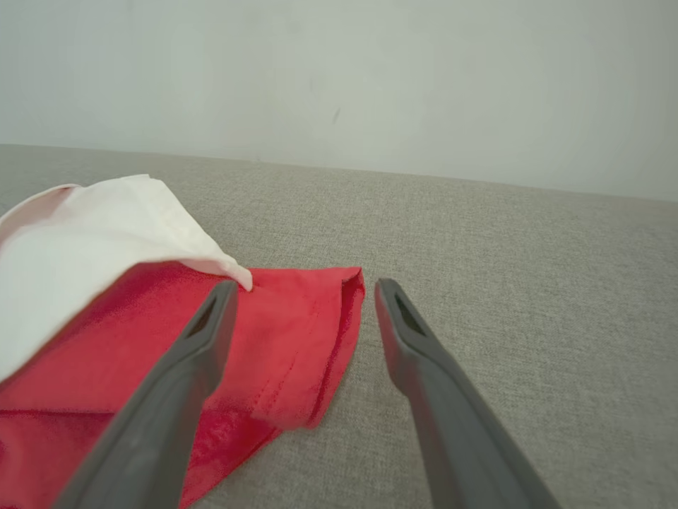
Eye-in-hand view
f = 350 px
The distance from the camera to the red hem at x=318, y=339 comes out to 15.1 centimetres.
The camera sees the surface at x=458, y=334 at a depth of 16.7 centimetres.
The photo places the surface at x=74, y=285 at a depth of 12.8 centimetres.
The actual distance between the surface at x=270, y=242 and the red hem at x=318, y=339 is close to 9.5 centimetres.
From the viewpoint, the surface at x=212, y=236 is farther than the surface at x=279, y=294 by approximately 5.6 centimetres.
The nearer to the camera, of the surface at x=538, y=277 and the surface at x=259, y=428, is the surface at x=259, y=428.
Looking through the camera, the surface at x=270, y=242 is about 22.6 centimetres away.
